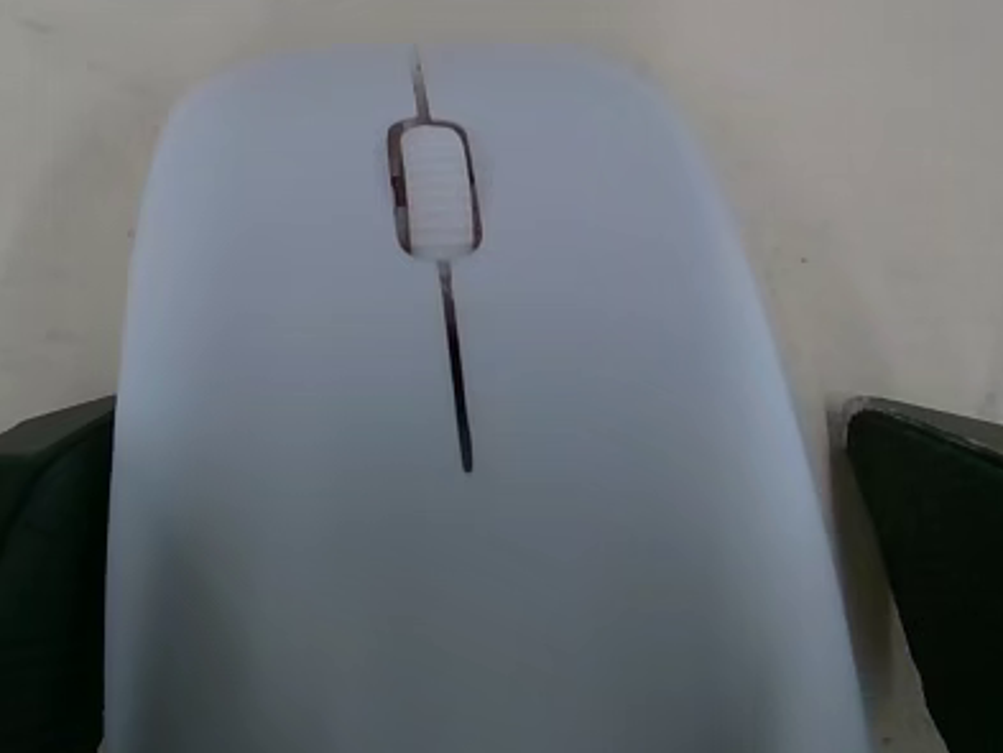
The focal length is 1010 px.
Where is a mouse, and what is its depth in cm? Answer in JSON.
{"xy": [478, 634], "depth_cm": 7.2}
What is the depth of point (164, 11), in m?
0.123
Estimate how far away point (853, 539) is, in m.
0.104
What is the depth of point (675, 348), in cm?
8.6
